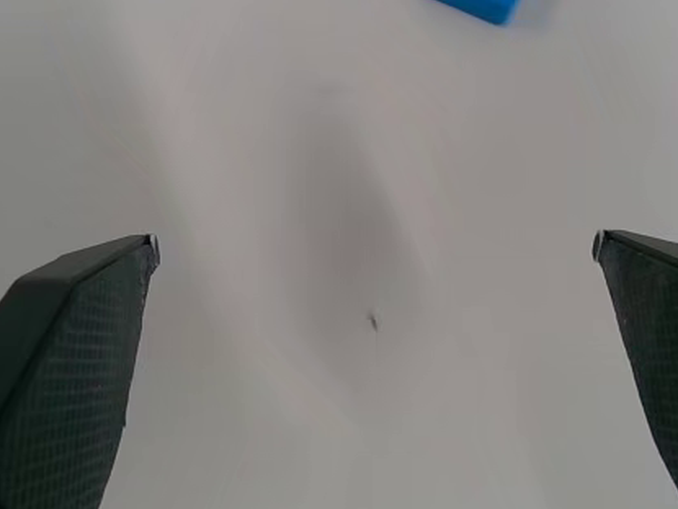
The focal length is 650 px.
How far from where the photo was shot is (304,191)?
0.178 meters

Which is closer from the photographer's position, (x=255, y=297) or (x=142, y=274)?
(x=142, y=274)

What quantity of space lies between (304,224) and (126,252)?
87 mm

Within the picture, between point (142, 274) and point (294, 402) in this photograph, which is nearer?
point (142, 274)

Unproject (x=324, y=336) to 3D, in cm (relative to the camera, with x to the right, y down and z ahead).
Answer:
(-0.4, 2.0, 16.4)

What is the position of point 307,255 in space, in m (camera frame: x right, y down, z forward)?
(-0.008, 0.000, 0.172)

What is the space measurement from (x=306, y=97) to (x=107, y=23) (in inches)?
2.79

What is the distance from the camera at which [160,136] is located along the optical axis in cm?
18.4

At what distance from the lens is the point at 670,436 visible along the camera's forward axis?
0.269 ft

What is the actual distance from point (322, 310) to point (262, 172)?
43 mm

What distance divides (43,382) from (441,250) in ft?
0.399

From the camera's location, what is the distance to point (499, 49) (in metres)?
0.197

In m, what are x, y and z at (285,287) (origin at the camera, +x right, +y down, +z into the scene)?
(-0.014, 0.008, 0.168)

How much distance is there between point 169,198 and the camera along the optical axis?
0.176 meters

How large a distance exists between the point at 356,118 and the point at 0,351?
0.137 meters

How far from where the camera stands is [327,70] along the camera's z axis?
0.632 feet

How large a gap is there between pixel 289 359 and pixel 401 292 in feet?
0.109

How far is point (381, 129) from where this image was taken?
18.6 cm

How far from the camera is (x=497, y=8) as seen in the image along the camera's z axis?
0.643 feet

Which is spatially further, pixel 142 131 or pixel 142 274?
pixel 142 131

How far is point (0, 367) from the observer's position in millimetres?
63
